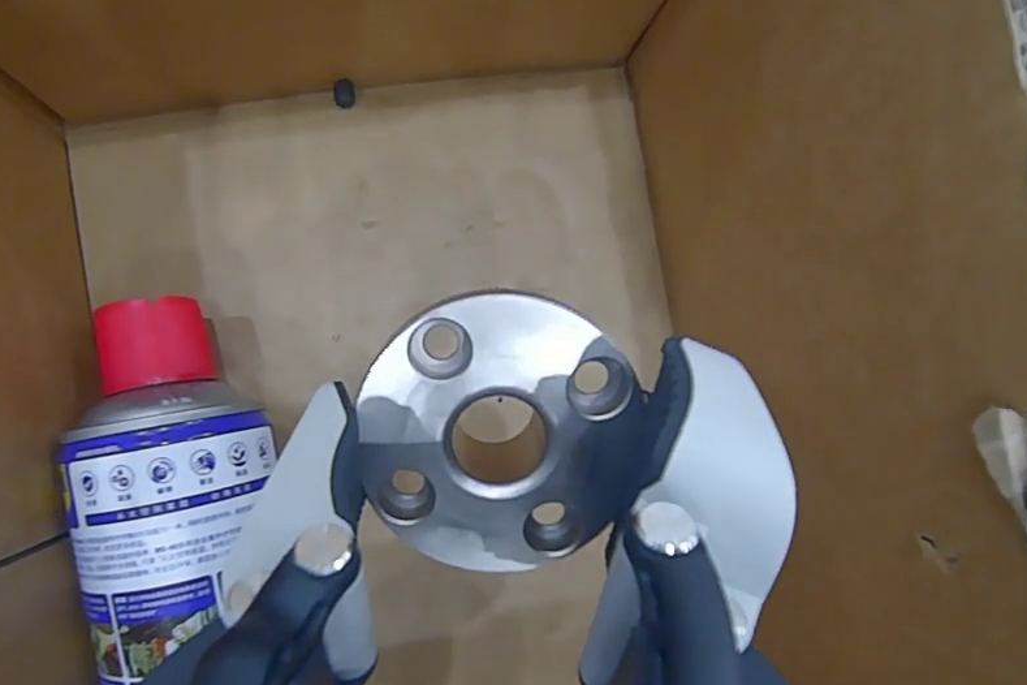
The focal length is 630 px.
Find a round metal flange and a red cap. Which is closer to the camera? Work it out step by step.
Round metal flange: at (466, 489), depth ≈ 11.9 cm
Red cap: at (154, 341), depth ≈ 18.6 cm
Depths: 11.9 < 18.6
Closer to the camera: round metal flange
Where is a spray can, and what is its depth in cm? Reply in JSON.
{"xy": [164, 470], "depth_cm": 17.0}
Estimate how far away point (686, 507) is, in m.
0.091
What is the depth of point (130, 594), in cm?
16.8
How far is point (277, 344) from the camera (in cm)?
23.3
